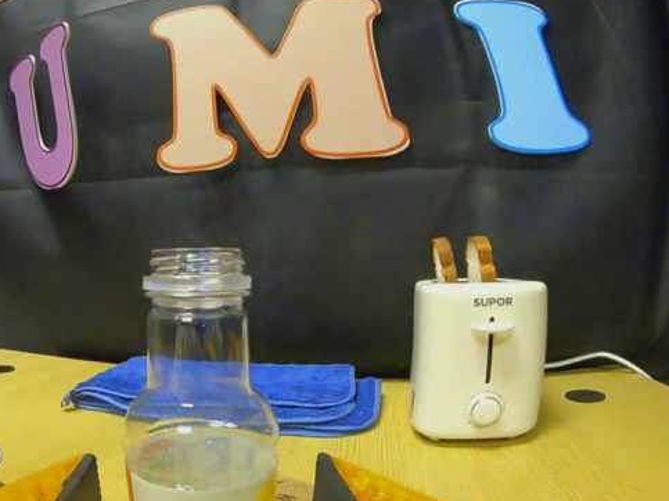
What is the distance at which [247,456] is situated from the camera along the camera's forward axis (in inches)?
5.24

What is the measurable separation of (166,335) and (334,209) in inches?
19.45

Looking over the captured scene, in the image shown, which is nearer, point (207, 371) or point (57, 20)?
point (207, 371)

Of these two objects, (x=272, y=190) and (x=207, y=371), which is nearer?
(x=207, y=371)

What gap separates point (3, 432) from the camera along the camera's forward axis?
325 millimetres

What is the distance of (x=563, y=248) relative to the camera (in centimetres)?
58.0

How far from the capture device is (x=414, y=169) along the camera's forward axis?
0.605 meters

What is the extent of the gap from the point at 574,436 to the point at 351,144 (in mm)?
498

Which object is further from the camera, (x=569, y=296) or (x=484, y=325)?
(x=569, y=296)

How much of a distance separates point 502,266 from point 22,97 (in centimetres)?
91.9

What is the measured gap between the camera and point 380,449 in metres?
0.377

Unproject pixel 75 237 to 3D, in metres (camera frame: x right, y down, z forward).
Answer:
(-0.441, -0.031, 0.668)

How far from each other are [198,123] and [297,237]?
25.3 centimetres

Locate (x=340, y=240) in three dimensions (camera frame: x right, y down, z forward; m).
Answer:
(0.009, -0.016, 0.618)

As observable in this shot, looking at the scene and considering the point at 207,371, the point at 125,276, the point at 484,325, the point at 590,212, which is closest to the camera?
the point at 207,371

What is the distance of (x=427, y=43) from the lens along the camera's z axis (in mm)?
597

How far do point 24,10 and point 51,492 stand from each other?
3.722 ft

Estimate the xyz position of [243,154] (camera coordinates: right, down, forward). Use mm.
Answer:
(-130, -163, 632)

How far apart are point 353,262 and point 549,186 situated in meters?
0.314

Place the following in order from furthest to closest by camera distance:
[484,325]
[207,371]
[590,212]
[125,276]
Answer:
[125,276], [590,212], [484,325], [207,371]

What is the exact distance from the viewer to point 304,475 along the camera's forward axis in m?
0.323

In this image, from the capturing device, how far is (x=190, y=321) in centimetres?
13.8

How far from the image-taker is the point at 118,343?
0.669 metres
